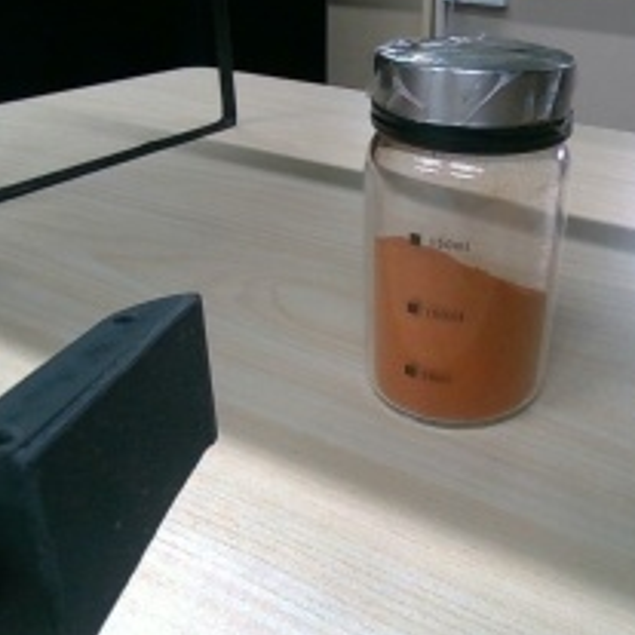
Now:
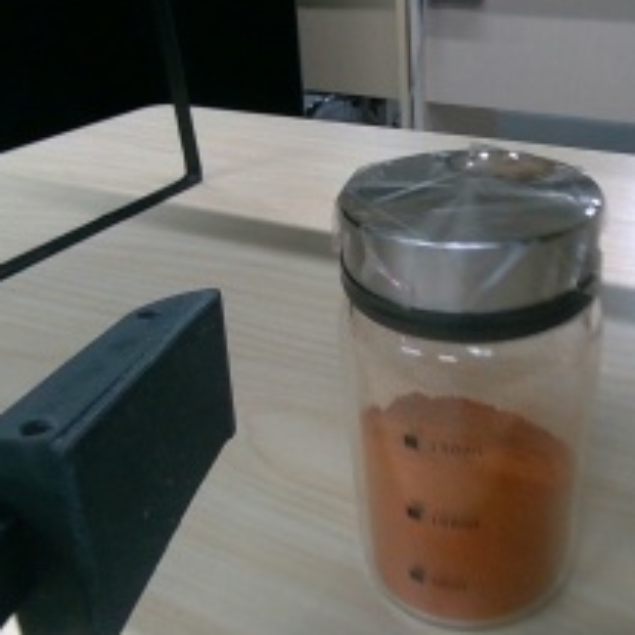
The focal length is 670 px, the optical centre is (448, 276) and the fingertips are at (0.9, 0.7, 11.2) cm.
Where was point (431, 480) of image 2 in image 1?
[428, 279]
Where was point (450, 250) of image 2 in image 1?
[455, 74]
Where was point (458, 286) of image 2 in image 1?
[460, 104]
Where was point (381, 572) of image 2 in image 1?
[382, 379]
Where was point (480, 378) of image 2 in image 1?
[472, 190]
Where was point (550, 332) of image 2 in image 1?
[528, 158]
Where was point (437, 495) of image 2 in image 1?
[433, 292]
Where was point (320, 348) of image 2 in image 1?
[338, 246]
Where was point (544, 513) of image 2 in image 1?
[517, 324]
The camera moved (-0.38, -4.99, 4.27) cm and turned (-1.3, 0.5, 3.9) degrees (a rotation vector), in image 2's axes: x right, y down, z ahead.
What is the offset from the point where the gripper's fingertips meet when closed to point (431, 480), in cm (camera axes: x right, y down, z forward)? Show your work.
In image 1: (428, 279)
Lens distortion: small
Corrected for the turn = (428, 279) rotated by (1.3, -0.5, -3.9) degrees = (422, 265)
Disparity in y = 265 - 480 = -215 px
Pixels from centre = 265 - 276 = -11 px
Depth = (focal length × move down - pixels from centre × move ahead) / disparity = (670 × (-4.99) - (-11) × 4.27) / (-215) = (-3343.3 - (-46.97)) / (-215) = -3296.33 / (-215) = 15.3 cm
Right of the camera = (x - centre x) × depth / focal length = (431 - 448) × 15.3 / 670 = -0.4 cm
Down from the camera = (y - centre y) × depth / focal length = (480 - 276) × 15.3 / 670 = 4.7 cm
From the fingertips = (right, down, depth) - fingertips = (-0.4, 4.7, 15.3) - (0.9, 0.7, 11.2) = (-1.3, 4.0, 4.1) cm
Between the fingers? no
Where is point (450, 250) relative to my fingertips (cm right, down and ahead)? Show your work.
In image 1: (455, 74)
Lens distortion: small
Corrected for the turn = (455, 74) rotated by (1.3, -0.5, -3.9) degrees = (435, 57)
Disparity in y = 57 - 250 = -193 px
Pixels from centre = 57 - 276 = -219 px
Depth = (focal length × move down - pixels from centre × move ahead) / disparity = (670 × (-4.99) - (-219) × 4.27) / (-193) = (-3343.3 - (-935.13)) / (-193) = -2408.17 / (-193) = 12.5 cm
Right of the camera = (x - centre x) × depth / focal length = (450 - 448) × 12.5 / 670 = 0.0 cm
Down from the camera = (y - centre y) × depth / focal length = (250 - 276) × 12.5 / 670 = -0.5 cm
From the fingertips = (right, down, depth) - fingertips = (0.0, -0.5, 12.5) - (0.9, 0.7, 11.2) = (-0.9, -1.2, 1.3) cm
Between the fingers? maybe
